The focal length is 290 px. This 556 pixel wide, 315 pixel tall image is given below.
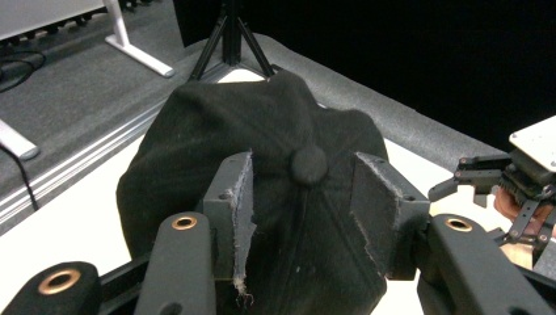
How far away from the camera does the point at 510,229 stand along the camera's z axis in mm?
304

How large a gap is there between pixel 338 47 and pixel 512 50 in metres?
0.704

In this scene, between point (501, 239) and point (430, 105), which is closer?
point (501, 239)

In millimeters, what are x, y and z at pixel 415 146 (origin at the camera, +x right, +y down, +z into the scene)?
(722, -60, 1497)

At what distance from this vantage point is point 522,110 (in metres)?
1.157

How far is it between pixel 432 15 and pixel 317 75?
749mm

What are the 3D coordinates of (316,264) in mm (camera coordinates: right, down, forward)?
(19, 53, 142)

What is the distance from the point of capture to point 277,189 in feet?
0.464

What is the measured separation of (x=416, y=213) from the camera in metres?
0.074

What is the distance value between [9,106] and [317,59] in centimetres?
150.6

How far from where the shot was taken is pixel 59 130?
1247 millimetres

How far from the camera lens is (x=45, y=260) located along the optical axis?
32.9 cm

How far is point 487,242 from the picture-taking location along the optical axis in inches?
2.44

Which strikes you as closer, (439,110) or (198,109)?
(198,109)

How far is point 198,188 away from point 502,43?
132.1 cm

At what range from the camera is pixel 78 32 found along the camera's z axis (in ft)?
5.643

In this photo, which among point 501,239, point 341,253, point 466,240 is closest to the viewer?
point 466,240

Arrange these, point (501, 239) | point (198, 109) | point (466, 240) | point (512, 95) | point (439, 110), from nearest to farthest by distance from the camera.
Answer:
point (466, 240), point (198, 109), point (501, 239), point (512, 95), point (439, 110)

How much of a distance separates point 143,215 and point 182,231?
120 millimetres

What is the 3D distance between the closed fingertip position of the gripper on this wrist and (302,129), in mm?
42

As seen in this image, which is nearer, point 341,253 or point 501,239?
point 341,253

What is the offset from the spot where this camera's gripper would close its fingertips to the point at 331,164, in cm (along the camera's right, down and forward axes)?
(1.8, -0.4, 3.5)

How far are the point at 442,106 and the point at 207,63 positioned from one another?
128.2cm

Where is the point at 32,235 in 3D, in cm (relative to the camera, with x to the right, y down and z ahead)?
(-29.9, 9.5, 34.4)

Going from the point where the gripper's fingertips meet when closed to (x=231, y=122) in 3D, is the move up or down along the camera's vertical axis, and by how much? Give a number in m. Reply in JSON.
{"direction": "up", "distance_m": 0.027}

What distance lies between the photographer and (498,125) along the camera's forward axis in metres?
1.247

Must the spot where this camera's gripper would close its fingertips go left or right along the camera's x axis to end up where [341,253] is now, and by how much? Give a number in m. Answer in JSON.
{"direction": "right", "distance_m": 0.022}
